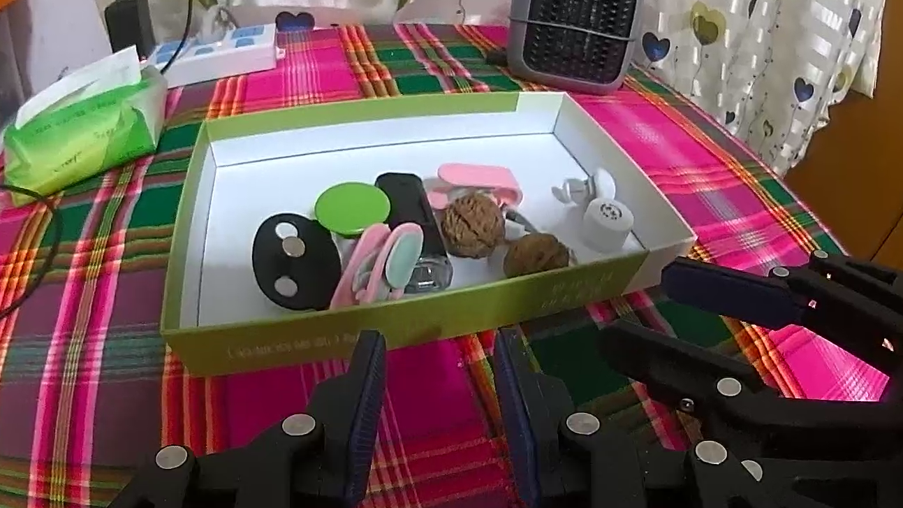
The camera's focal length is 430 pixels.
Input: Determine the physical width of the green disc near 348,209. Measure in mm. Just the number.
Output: 32
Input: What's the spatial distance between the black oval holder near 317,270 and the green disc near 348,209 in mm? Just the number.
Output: 30
